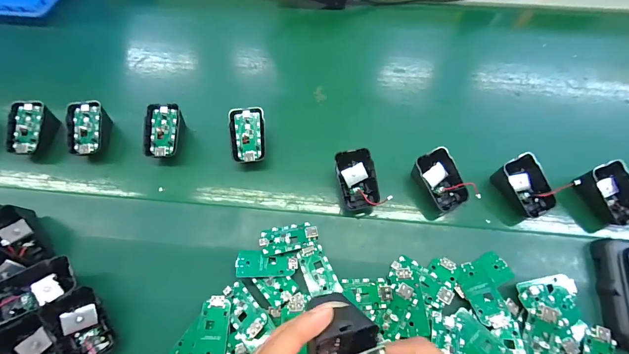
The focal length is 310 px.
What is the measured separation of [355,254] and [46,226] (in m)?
0.355

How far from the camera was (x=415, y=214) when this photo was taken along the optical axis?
376mm

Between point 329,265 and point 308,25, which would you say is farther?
point 308,25

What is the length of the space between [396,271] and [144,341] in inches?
10.42

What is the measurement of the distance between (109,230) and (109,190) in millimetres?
57

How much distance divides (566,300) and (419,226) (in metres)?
0.156

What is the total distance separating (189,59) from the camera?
49.3 cm

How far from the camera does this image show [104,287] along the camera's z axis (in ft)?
1.057

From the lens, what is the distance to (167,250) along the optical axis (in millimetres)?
352

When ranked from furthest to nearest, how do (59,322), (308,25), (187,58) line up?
(308,25), (187,58), (59,322)

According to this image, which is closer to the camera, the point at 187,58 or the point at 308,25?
the point at 187,58

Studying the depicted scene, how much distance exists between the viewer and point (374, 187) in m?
0.362

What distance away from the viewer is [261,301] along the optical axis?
0.313 m

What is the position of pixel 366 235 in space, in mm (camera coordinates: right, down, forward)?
(59, 66, 354)

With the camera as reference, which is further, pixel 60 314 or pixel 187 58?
pixel 187 58

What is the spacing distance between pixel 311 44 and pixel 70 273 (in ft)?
1.603

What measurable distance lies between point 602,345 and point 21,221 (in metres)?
0.616

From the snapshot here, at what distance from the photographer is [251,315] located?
12.09 inches

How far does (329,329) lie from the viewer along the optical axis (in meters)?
0.185

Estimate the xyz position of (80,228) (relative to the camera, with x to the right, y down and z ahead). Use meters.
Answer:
(-0.273, 0.060, 0.364)

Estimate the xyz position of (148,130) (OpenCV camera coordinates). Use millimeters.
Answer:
(-212, -60, 398)

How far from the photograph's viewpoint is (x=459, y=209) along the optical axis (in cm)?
38.3

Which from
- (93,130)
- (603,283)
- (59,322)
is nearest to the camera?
(59,322)
